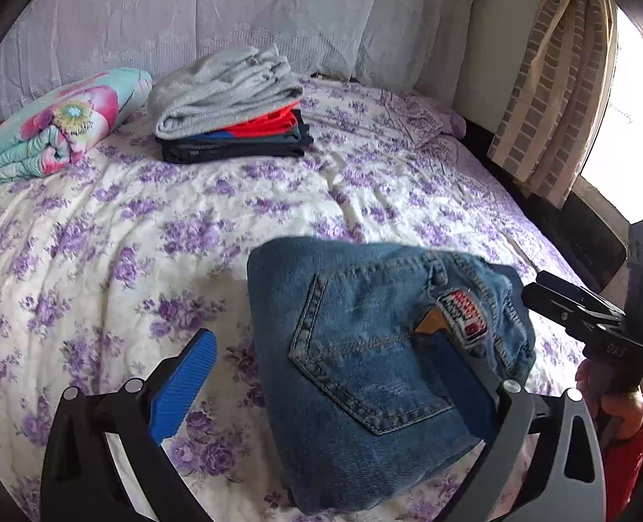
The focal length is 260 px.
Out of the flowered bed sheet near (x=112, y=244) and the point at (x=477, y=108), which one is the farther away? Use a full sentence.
In this photo, of the flowered bed sheet near (x=112, y=244) and the point at (x=477, y=108), the more distant one is the point at (x=477, y=108).

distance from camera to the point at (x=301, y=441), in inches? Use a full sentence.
Relative to the camera, the point at (x=301, y=441) sits at a depth of 4.0 in.

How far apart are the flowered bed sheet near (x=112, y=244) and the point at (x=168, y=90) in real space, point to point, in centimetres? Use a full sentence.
The Euclidean distance from the flowered bed sheet near (x=112, y=244) to the point at (x=168, y=90) measures 25.0 cm.

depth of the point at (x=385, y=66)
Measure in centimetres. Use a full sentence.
The point at (x=385, y=66) has a depth from the camera of 62.4 cm.

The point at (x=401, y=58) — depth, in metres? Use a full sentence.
The camera is separated from the point at (x=401, y=58) by 0.616 m.

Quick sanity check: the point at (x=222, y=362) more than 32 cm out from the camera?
nope

